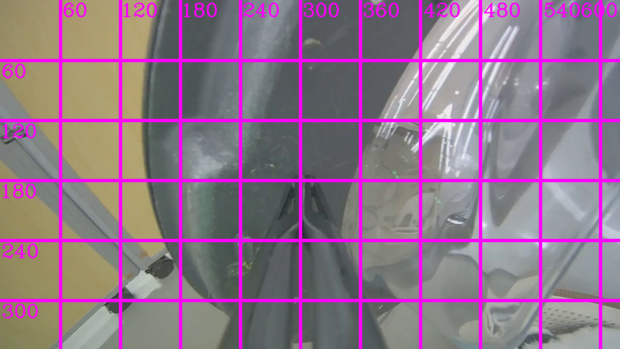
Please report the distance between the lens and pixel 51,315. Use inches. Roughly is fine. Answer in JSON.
{"answer_in": 21}
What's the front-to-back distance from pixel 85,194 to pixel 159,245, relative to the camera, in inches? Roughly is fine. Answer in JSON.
{"answer_in": 7}
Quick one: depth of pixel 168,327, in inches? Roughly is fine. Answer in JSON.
{"answer_in": 23}
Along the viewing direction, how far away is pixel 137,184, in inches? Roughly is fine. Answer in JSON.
{"answer_in": 24}
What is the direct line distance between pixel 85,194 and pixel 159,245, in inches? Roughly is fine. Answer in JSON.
{"answer_in": 10}
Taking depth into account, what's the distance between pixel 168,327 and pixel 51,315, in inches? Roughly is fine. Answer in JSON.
{"answer_in": 11}
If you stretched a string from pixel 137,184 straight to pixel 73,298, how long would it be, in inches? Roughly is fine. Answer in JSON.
{"answer_in": 13}
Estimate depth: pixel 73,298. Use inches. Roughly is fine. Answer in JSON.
{"answer_in": 22}
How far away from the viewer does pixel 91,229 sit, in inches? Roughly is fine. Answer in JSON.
{"answer_in": 22}
